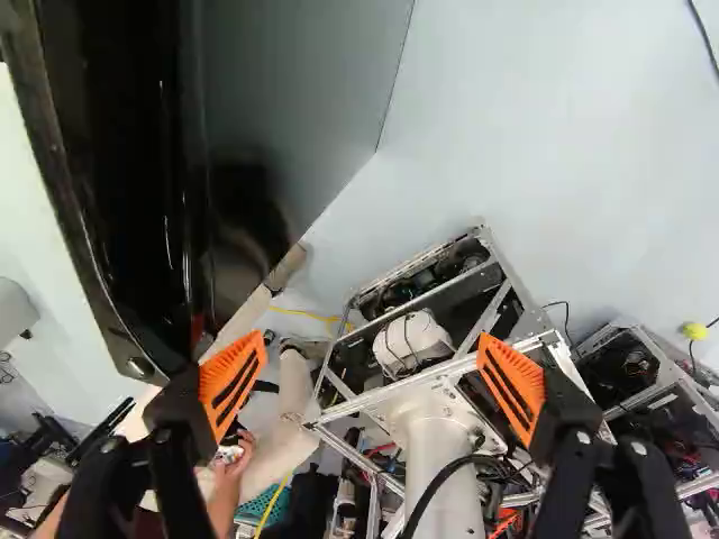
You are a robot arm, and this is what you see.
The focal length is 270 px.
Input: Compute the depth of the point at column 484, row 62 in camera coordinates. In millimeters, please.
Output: 661 millimeters
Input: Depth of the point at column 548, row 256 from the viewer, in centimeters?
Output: 89.7 centimeters
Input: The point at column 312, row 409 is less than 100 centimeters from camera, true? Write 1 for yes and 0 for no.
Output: 1
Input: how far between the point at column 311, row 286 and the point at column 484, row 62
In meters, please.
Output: 0.879 meters
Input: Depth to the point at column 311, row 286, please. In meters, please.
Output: 1.080 meters
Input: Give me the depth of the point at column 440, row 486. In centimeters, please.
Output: 40.7 centimeters
